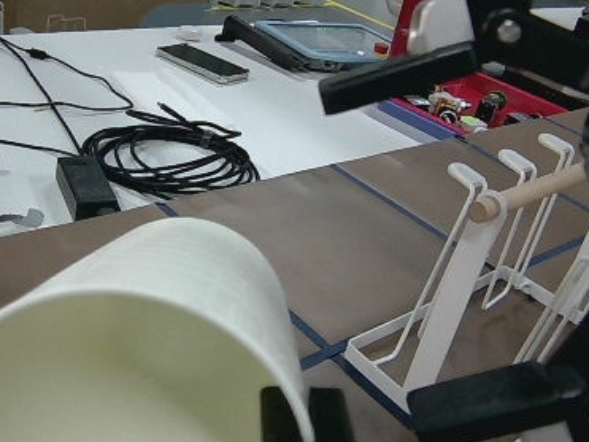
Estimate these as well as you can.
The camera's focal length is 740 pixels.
The surface at (x=183, y=150) lies at roughly 98 cm from the camera.
In camera coordinates, the surface at (x=499, y=139) has a depth of 106 cm.
From the viewpoint of this photo, the surface at (x=48, y=199) is 82 cm away.
The segment joining the surface at (x=48, y=199) and the surface at (x=499, y=139) has a length of 63 cm.
